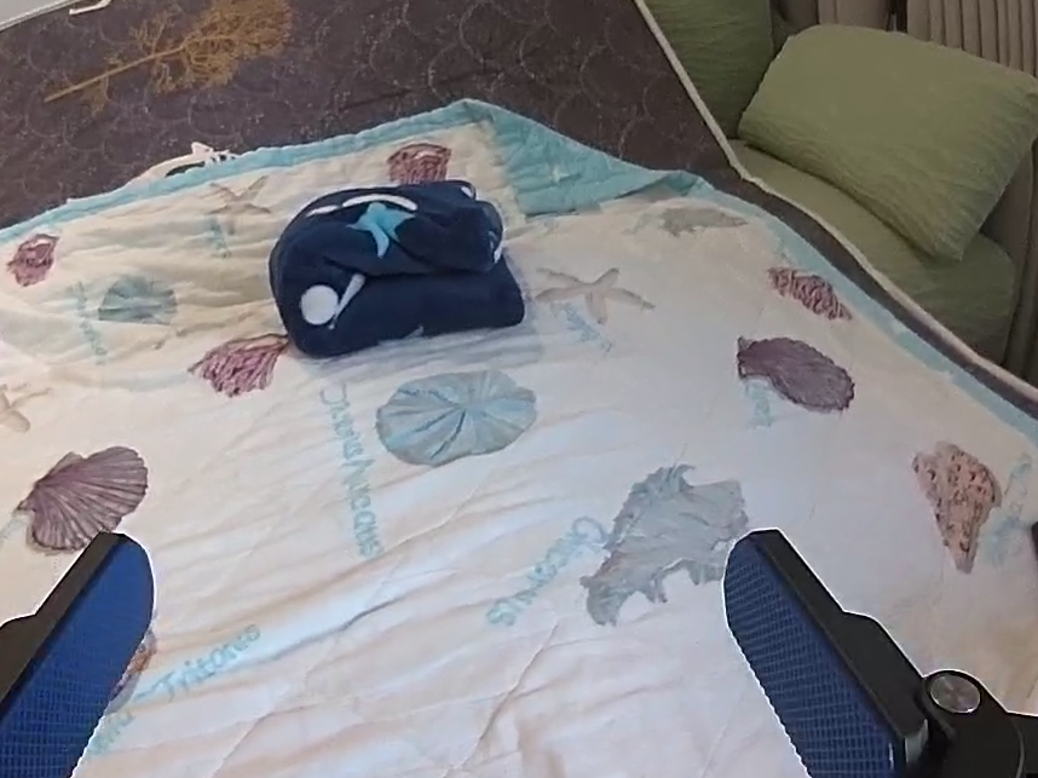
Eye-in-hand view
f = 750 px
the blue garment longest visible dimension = 0.194 meters
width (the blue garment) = 0.129 meters
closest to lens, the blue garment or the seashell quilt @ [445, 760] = the seashell quilt
